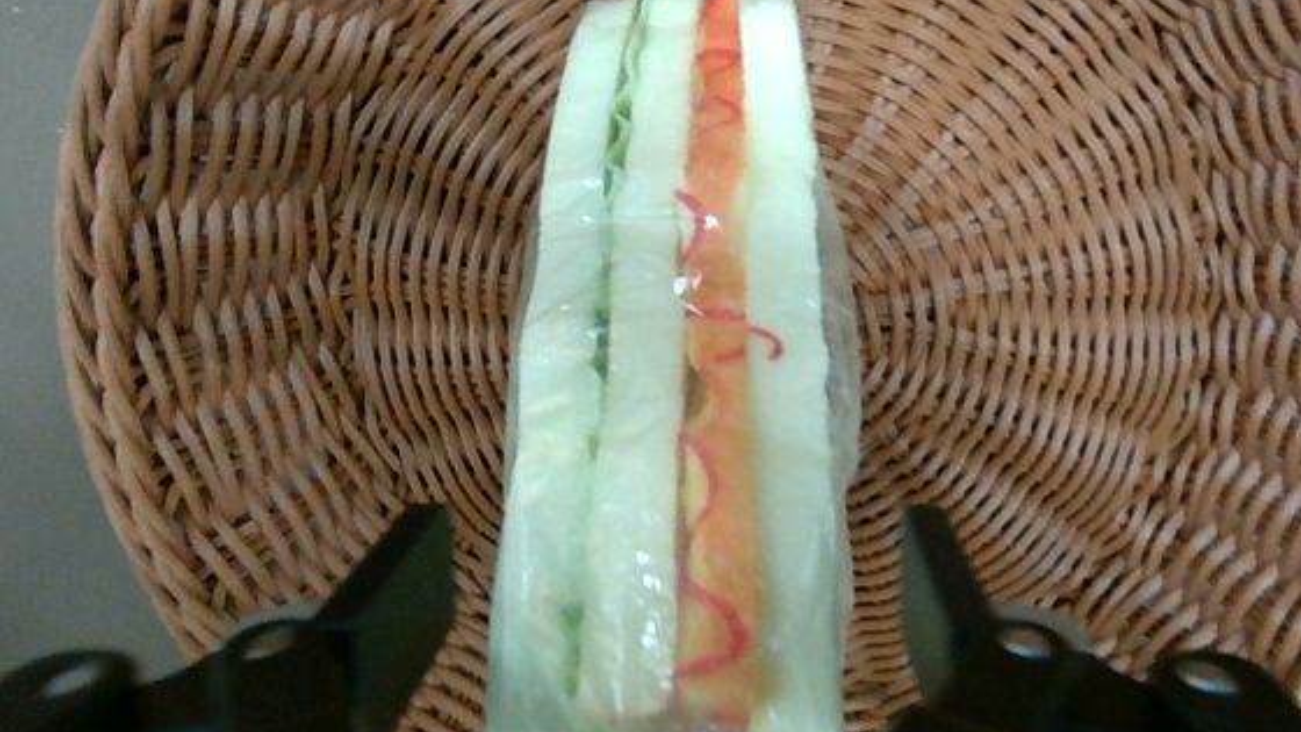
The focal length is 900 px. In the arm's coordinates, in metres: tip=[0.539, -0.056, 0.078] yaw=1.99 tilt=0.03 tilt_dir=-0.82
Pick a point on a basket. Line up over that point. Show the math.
Basket: pixel (1116, 140)
Going straight down, the gripper lands at: (682, 533)
Error right in the picture ≈ 0.096 m
Error up in the picture ≈ 0.067 m
Picture right, in the arm's axes = (cos(yaw), sin(yaw)) = (cos(1.99), sin(1.99)) = (-0.407, 0.913)
Picture up, in the arm's axes = (-sin(yaw), cos(yaw)) = (-0.913, -0.407)
Move = error right × picture right + error up × picture up = 0.096 × (-0.407, 0.913) + 0.067 × (-0.913, -0.407) = (-0.100, 0.060) m
Target = tip + move = (0.539, -0.056) + (-0.100, 0.060) = (0.439, 0.004) m
Distance to move = √((-0.100)² + 0.060²) = 0.117 m
Lined up already (within 0.02 m)? 0.117 ≥ 0.02, so no
